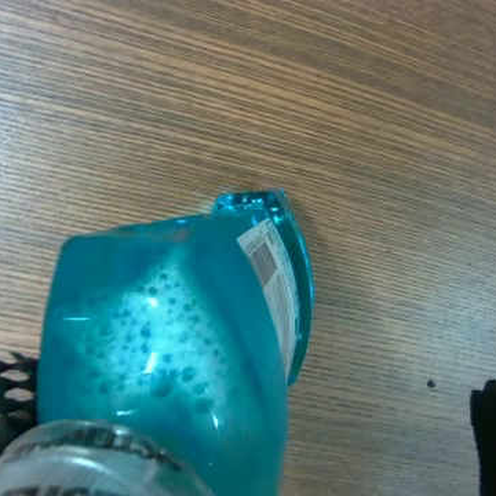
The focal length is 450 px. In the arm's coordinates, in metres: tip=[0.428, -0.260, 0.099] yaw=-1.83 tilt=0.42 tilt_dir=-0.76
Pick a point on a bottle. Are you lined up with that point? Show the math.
Bottle: pixel (181, 298)
Going straight down, the gripper lands at: (232, 302)
Error right in the image ≈ -0.020 m
Error up in the image ≈ 0.026 m
Image right, in the arm's axes = (cos(yaw), sin(yaw)) = (cos(-1.83), sin(-1.83)) = (-0.256, -0.967)
Image up, in the arm's axes = (-sin(yaw), cos(yaw)) = (0.967, -0.256)
Move = error right × image right + error up × image up = -0.020 × (-0.256, -0.967) + 0.026 × (0.967, -0.256) = (0.030, 0.013) m
Goal = tip + move = (0.428, -0.260) + (0.030, 0.013) = (0.458, -0.247) m
Distance to move = √(0.030² + 0.013²) = 0.033 m
Lined up (within 0.02 m)? 0.033 ≥ 0.02, so no
